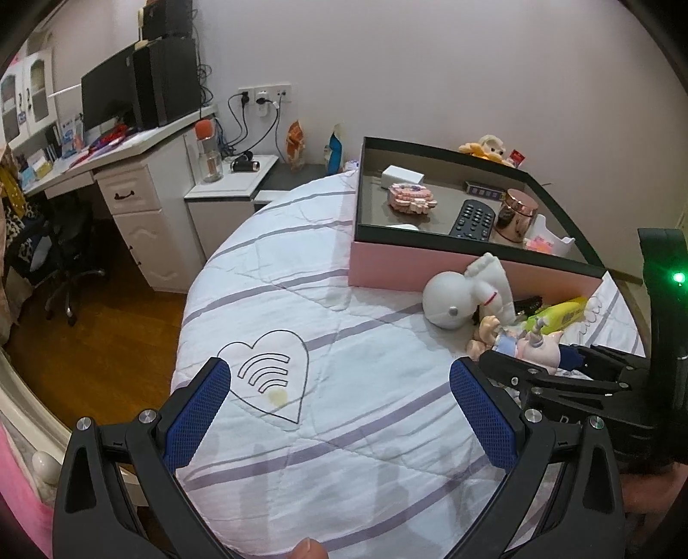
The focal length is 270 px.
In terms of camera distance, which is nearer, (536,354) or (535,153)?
(536,354)

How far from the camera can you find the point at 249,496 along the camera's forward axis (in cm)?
10.8

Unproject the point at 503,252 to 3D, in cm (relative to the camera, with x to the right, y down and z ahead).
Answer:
(13.2, -2.5, 18.1)

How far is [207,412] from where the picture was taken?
0.278 ft

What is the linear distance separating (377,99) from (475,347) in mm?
1110

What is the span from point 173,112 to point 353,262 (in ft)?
3.40

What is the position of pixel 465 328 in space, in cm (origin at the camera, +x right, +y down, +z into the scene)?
(10.3, 3.6, 19.4)

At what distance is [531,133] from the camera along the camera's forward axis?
2.865 ft

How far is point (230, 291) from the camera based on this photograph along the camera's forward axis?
0.682ft

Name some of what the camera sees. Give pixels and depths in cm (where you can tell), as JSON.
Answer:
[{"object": "nightstand", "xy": [232, 181], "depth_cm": 94.3}, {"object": "white desk", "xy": [129, 172], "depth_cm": 62.8}, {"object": "figurine", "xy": [533, 344], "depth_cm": 14.7}, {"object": "office chair", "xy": [65, 258]}, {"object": "wooden floor", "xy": [108, 344]}]

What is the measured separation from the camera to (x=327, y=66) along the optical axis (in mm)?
821

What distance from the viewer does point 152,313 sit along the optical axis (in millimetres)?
1035

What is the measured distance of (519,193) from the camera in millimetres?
259

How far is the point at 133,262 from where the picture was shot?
4.113 ft

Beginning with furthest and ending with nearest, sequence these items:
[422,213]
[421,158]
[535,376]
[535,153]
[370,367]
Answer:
[535,153]
[421,158]
[422,213]
[370,367]
[535,376]

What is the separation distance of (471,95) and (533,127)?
369 mm

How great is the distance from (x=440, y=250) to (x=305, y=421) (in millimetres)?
152

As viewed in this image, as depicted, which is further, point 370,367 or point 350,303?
point 350,303
